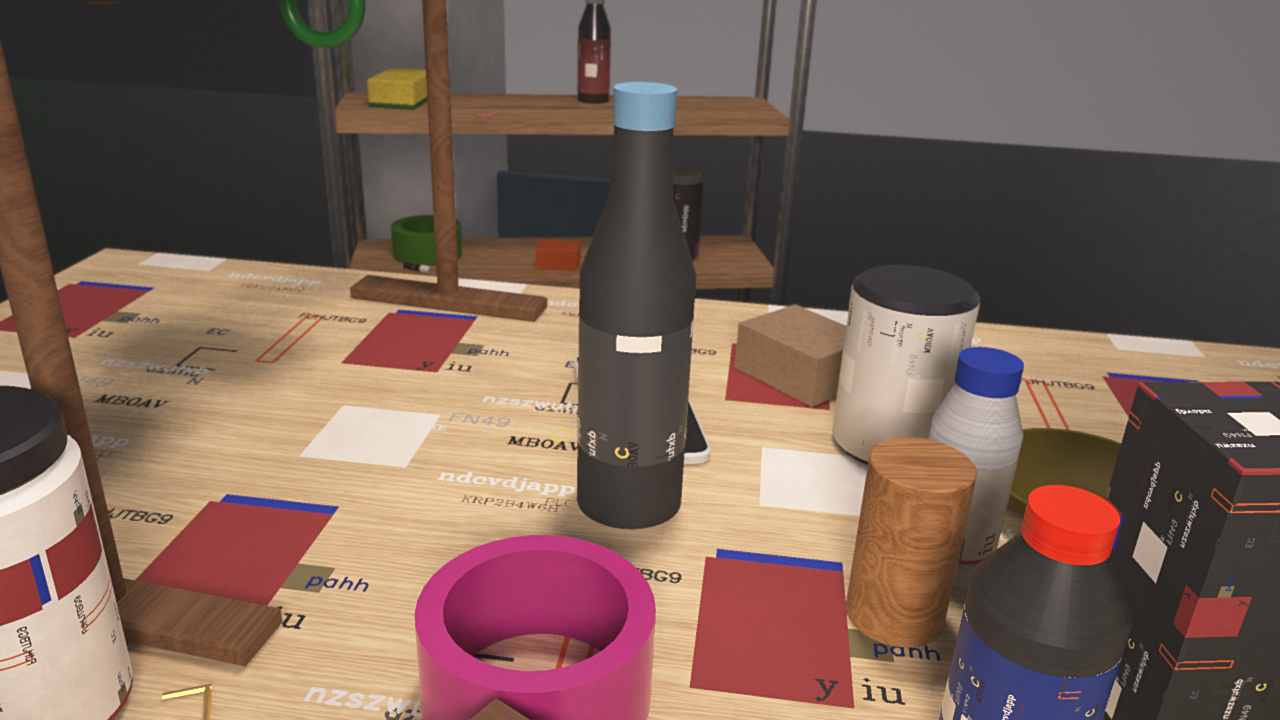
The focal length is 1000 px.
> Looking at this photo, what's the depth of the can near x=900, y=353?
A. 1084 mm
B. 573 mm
B
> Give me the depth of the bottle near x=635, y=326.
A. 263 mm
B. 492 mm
B
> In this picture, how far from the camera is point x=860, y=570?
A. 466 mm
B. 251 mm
A
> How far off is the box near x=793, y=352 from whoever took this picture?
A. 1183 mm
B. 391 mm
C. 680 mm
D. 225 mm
C
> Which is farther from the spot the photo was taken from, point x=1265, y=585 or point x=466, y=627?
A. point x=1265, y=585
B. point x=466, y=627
B
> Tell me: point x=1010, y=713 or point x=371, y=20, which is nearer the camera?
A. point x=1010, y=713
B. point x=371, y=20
A
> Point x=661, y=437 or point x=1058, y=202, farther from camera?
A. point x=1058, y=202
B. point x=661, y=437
A
